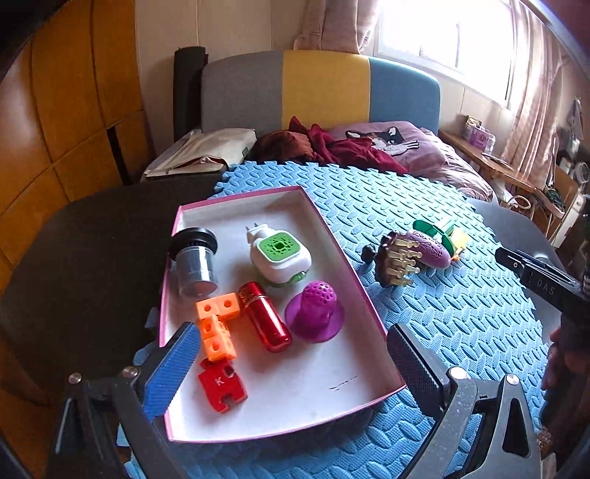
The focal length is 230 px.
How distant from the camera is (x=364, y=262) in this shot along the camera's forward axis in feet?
0.871

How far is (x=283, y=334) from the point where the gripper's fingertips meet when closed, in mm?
62

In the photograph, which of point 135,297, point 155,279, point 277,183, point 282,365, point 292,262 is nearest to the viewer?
point 282,365

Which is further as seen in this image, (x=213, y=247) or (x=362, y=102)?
(x=362, y=102)

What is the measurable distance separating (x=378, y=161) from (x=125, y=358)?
68.0cm

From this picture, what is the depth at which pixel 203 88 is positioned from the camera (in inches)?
29.98

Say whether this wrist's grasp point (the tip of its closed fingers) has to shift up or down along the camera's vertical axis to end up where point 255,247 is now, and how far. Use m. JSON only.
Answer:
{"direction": "up", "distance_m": 0.045}

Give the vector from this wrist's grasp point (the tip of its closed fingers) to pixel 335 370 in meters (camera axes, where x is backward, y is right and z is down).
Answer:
(-0.051, 0.038, 0.065)

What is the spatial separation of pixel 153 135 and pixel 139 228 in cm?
121.9

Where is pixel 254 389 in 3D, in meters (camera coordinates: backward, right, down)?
(-0.169, -0.032, 0.113)

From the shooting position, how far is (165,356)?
74 millimetres

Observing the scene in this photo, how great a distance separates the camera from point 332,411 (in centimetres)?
15.5

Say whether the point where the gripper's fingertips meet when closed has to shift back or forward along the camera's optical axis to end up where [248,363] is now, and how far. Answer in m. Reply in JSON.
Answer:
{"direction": "forward", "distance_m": 0.054}

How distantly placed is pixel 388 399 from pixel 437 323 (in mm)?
108

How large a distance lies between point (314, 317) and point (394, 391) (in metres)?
0.096

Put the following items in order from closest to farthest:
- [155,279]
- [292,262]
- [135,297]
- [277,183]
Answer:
[292,262] < [135,297] < [155,279] < [277,183]

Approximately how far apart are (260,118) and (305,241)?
81.3cm

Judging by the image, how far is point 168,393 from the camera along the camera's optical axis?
0.225 ft

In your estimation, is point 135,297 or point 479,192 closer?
point 135,297

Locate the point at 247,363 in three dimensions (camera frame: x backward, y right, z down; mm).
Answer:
(-185, -41, 94)

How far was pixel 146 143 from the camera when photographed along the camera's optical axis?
1.051 meters

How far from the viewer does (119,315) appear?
0.218 metres

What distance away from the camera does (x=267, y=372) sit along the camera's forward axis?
180mm

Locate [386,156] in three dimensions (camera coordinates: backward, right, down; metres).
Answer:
(-0.570, 0.271, -0.293)

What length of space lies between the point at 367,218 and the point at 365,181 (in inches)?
5.29

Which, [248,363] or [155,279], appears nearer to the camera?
[248,363]

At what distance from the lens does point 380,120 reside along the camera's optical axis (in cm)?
81.0
